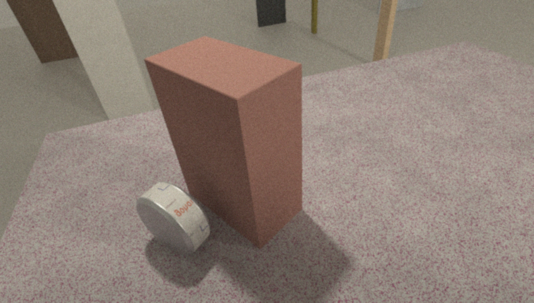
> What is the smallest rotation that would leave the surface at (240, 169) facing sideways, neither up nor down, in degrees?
0
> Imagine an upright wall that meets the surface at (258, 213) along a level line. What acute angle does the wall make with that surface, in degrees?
0
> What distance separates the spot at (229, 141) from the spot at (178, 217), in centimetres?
10
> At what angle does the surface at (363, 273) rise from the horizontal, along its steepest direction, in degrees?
0
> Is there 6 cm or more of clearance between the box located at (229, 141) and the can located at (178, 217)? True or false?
False.
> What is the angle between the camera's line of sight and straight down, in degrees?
51
